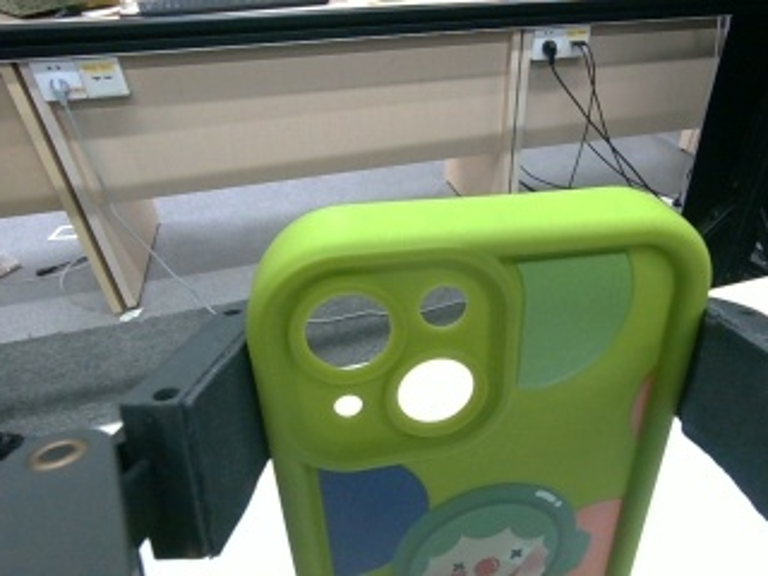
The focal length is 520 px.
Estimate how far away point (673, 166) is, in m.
2.305
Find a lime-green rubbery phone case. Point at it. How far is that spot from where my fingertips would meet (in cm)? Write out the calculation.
Where the fingertips would meet: at (484, 323), depth ≈ 11.4 cm
Lime-green rubbery phone case: at (478, 397), depth ≈ 8.9 cm
Ahead = object depth − fingertip depth = 8.9 − 11.4 = -2.5 cm
Right of the fingertips ≈ -0.3 cm
Down from the fingertips ≈ 1.1 cm
Straight-line distance = √(ahead² + right² + down²) = √((-2.5)² + (-0.3)² + 1.1²) = 2.7 cm
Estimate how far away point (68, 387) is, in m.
1.312
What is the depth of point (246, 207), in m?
2.120
